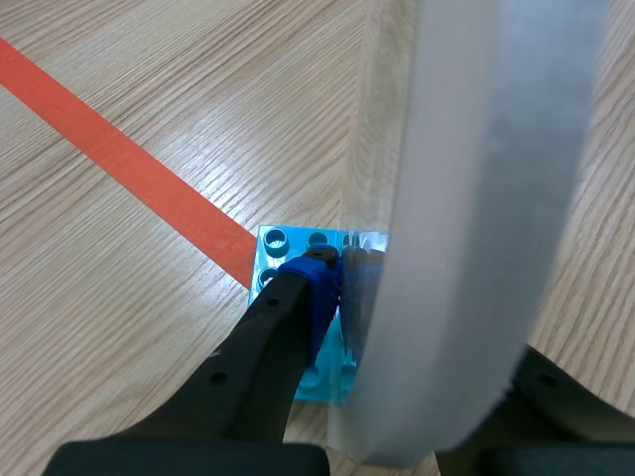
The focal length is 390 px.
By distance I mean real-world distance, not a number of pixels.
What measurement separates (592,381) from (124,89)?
273 mm

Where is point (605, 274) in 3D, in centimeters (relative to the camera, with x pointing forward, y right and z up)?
(18.4, 13.6, -1.4)

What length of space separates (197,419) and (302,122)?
0.173 m

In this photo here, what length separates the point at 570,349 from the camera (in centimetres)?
16.9

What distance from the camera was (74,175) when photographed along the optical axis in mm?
194

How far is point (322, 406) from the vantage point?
15.9 centimetres

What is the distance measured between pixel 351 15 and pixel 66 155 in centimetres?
18.8

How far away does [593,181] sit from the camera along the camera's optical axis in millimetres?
205

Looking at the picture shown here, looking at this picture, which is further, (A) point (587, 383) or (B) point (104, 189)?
(B) point (104, 189)

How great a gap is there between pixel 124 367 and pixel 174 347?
21 millimetres

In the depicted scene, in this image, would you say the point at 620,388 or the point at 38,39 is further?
the point at 38,39

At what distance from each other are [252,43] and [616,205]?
0.729 ft

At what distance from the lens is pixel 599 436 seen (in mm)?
67

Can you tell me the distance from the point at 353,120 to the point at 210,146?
78 mm

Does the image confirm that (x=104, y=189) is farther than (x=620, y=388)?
Yes

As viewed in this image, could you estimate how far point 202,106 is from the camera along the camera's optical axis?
0.214m

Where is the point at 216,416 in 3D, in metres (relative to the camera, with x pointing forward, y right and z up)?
(0.072, -0.019, -0.032)

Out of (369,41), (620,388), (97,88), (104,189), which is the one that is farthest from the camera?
(369,41)

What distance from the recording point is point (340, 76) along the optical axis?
0.227m

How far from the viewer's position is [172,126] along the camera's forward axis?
208 mm

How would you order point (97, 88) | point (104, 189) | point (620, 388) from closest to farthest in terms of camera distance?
point (620, 388) → point (104, 189) → point (97, 88)

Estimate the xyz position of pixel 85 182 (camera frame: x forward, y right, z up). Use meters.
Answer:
(0.192, -0.117, 0.031)

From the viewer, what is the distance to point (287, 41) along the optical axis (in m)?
0.236
